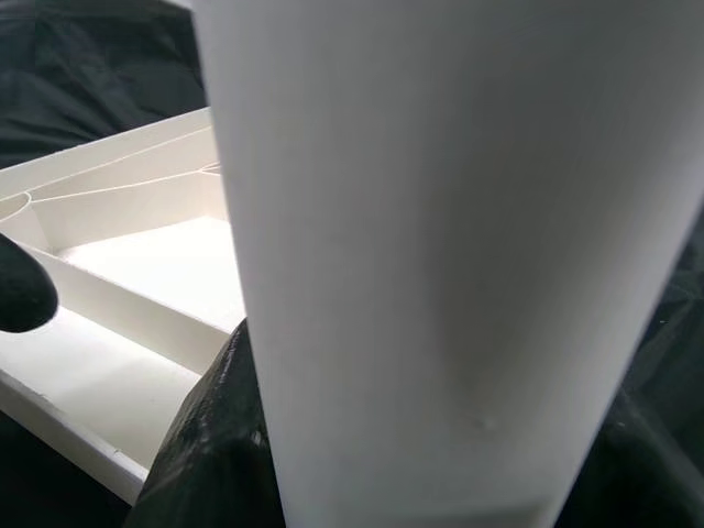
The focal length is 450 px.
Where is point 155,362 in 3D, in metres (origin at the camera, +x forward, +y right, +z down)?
(0.183, -0.080, 0.043)

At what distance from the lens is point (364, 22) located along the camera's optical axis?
0.138 ft

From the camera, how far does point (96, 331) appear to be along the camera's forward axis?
0.199 metres

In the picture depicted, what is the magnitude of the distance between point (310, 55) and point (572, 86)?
26 millimetres

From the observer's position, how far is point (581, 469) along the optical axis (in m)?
0.061

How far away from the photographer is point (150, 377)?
0.177m

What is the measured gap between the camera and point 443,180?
47 millimetres

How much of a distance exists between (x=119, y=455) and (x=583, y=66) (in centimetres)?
12.1

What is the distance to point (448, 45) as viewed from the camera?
0.042 m

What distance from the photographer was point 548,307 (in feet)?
0.178

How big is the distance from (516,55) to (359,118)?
0.053ft

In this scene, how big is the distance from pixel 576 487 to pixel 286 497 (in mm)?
40

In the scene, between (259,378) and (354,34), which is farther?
(259,378)

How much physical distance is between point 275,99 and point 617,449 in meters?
0.062

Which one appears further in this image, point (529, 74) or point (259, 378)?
point (259, 378)

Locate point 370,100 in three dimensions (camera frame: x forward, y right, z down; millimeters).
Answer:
(46, 2, -16)

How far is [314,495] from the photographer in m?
0.060

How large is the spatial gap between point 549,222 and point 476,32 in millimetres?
21

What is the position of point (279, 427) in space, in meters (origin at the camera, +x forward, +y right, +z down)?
(0.061, -0.010, 0.023)

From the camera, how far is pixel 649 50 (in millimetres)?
43
